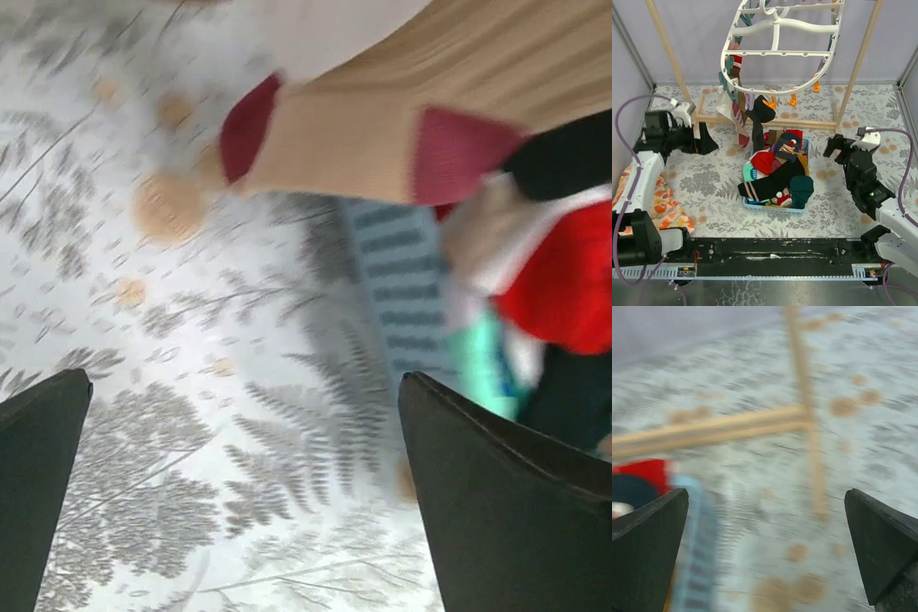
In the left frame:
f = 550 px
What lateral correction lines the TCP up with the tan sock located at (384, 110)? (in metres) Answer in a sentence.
The arm's lateral step to align the jaws with the tan sock located at (384, 110) is 0.048 m to the right.
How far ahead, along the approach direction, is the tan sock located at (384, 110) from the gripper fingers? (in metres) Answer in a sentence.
Projected onto the approach axis, the distance from the fingertips to the tan sock located at (384, 110) comes to 0.095 m.
